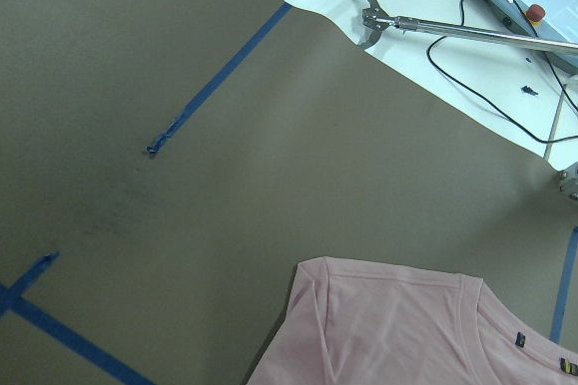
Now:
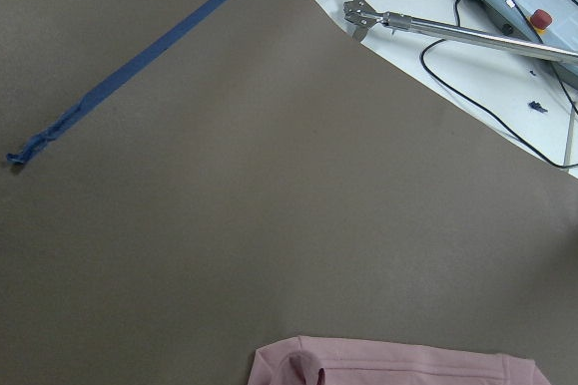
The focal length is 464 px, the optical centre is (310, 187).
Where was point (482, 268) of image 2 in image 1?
[452, 218]
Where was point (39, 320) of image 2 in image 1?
[175, 243]
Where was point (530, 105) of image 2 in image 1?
[523, 89]
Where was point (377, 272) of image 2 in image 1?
[376, 220]
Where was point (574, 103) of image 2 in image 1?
[564, 86]
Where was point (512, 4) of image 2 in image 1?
[511, 0]
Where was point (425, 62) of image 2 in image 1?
[431, 56]
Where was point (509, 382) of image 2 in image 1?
[463, 291]
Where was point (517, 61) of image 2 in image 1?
[515, 50]
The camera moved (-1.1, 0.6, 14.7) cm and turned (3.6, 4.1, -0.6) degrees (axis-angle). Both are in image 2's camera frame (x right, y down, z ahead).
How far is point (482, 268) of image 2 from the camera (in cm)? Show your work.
In image 1: (452, 218)
Lens distortion: small
With the camera's turn undone = (452, 218) rotated by (-3.6, -4.1, 0.6) degrees = (417, 248)
Parallax in x = 417 - 482 = -65 px
Pixels from centre = 417 - 310 = 107 px
Depth = (focal length × move right - pixels from centre × move ahead) / parallax = (464 × (-1.1) - 107 × 14.7) / (-65) = (-510.4 - 1572.9) / (-65) = -2083.3 / (-65) = 32.1 cm
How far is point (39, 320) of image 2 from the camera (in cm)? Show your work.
In image 1: (175, 243)
Lens distortion: small
With the camera's turn undone = (175, 243) rotated by (-3.6, -4.1, 0.6) degrees = (136, 273)
Parallax in x = 136 - 39 = 97 px
Pixels from centre = 136 - 310 = -174 px
Depth = (focal length × move right - pixels from centre × move ahead) / parallax = (464 × (-1.1) - (-174) × 14.7) / 97 = (-510.4 - (-2557.8)) / 97 = 2047.4 / 97 = 21.1 cm
